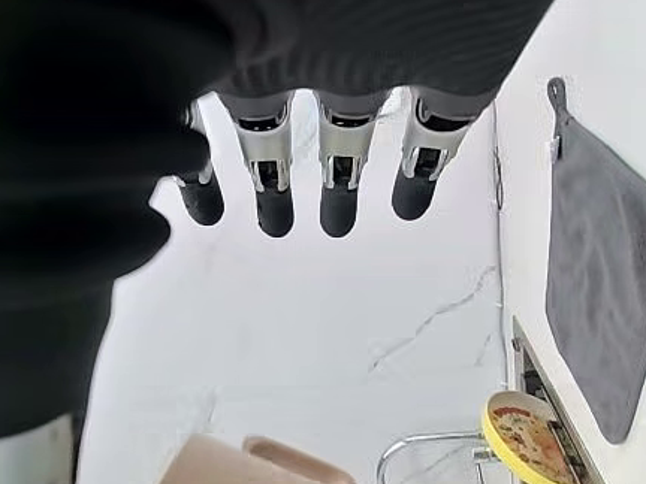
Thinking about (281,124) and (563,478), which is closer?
(281,124)

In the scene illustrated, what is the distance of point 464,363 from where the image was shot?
101.6cm

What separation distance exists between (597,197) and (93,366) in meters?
0.450

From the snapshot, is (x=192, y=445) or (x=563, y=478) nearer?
(x=192, y=445)

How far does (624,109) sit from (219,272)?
756mm

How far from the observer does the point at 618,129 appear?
381 mm

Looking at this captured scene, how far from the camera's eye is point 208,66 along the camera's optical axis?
2.51 inches

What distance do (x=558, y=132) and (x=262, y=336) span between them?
28.06 inches

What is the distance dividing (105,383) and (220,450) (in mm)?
1190

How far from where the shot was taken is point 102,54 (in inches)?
2.05

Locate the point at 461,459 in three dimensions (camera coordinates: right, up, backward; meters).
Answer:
(0.341, -0.538, -1.130)

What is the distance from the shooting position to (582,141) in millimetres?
449

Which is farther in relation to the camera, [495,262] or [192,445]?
[495,262]

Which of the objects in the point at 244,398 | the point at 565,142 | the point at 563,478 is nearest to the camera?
the point at 565,142

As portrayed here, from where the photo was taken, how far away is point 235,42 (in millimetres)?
65

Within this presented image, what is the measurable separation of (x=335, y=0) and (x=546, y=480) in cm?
73.1

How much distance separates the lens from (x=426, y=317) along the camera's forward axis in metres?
0.978

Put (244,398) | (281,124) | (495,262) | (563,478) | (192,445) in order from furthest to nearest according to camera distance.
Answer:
(244,398) → (495,262) → (563,478) → (281,124) → (192,445)

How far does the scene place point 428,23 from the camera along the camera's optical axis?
0.076 meters

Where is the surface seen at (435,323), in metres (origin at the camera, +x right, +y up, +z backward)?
(0.236, -0.173, -0.983)

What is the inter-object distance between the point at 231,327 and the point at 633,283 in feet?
2.617

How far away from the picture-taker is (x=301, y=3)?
0.068m

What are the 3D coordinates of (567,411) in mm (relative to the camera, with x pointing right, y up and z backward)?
(316, -221, -608)
